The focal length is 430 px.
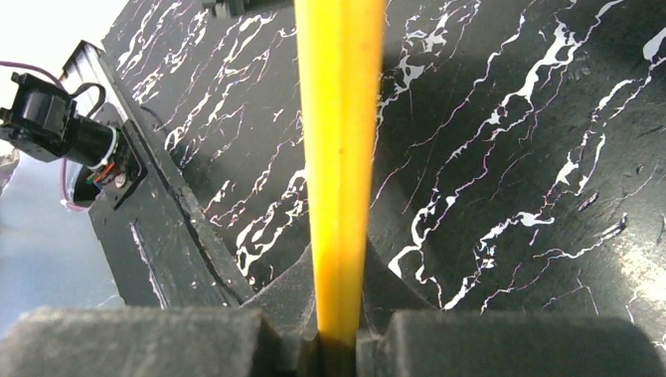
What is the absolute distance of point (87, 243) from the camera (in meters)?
0.58

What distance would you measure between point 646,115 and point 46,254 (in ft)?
2.42

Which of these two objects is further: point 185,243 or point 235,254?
point 185,243

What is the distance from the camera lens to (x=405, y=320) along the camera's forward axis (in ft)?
0.11

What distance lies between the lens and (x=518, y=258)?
0.28 meters

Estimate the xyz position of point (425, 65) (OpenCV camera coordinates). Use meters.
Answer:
(0.080, -0.106, 0.364)

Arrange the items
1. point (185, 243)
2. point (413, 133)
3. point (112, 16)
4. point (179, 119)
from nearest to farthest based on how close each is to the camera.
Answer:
1. point (413, 133)
2. point (185, 243)
3. point (179, 119)
4. point (112, 16)

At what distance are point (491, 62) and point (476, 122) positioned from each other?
0.05m

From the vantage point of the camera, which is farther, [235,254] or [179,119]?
[179,119]

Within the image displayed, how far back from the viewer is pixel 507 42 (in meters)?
0.33

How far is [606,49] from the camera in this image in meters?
0.28

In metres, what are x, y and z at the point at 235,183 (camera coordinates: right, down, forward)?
(-0.102, -0.005, 0.454)

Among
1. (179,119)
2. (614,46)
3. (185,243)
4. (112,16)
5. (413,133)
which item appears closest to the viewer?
(614,46)

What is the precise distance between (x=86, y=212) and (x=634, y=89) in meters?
0.65

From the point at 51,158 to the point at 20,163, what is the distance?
34.5 cm

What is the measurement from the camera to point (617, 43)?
28.1cm

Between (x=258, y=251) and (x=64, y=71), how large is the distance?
2.155ft

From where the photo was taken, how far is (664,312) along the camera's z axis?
0.748 ft

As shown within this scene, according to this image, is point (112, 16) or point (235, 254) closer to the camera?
point (235, 254)

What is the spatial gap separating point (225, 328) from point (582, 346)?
2.8cm

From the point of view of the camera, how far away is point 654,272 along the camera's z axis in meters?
0.23

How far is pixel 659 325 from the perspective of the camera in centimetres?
22.7

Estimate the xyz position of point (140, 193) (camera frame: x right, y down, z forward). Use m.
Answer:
(-0.242, 0.006, 0.548)
